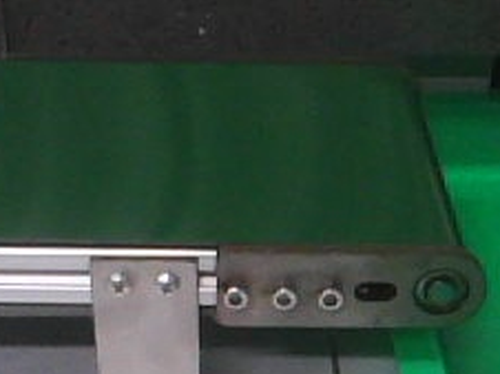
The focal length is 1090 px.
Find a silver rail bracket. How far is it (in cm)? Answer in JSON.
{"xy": [144, 297], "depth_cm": 33.6}
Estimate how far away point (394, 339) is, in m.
0.353
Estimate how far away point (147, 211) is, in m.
0.349
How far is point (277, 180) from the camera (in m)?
0.363
